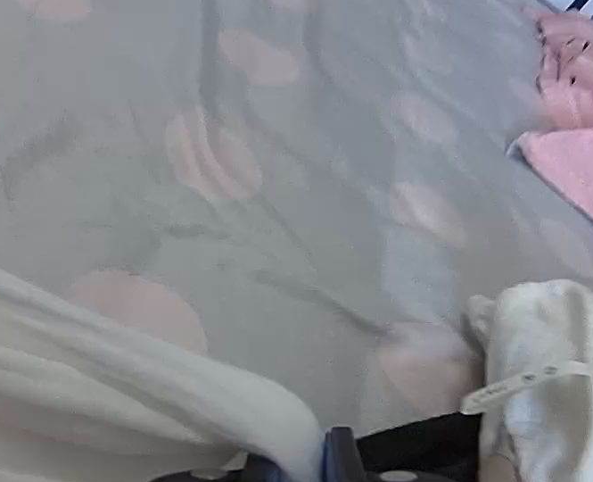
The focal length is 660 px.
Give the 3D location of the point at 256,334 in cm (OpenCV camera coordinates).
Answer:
(-2.0, 4.7, 33.6)

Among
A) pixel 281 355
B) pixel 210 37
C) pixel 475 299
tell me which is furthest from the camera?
pixel 210 37

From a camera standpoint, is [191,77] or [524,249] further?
[524,249]

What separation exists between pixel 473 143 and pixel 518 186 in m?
0.060

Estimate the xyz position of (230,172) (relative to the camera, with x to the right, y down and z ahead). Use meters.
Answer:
(-0.040, -0.042, 0.408)

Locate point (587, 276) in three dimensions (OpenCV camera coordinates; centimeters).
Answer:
(26.6, 2.9, 57.3)

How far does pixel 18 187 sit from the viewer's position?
1.043ft

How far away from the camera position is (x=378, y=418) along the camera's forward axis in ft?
1.113

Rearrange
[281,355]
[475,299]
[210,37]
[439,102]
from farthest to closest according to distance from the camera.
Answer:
[439,102], [210,37], [475,299], [281,355]

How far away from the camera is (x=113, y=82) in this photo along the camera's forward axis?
409 mm

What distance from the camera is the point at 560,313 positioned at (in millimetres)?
319

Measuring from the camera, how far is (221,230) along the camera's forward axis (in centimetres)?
37.1

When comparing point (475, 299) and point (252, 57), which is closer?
point (475, 299)

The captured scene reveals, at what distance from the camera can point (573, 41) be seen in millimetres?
924

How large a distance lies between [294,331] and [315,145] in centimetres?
17.1

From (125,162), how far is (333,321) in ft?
0.482

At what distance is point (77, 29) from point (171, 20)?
0.089m

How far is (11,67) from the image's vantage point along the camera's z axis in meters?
0.371

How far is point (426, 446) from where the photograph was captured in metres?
0.306

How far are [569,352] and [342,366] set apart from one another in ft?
0.396

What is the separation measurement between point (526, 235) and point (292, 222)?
0.815 ft

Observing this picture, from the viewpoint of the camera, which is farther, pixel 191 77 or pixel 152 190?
pixel 191 77

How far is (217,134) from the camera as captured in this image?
0.426 metres
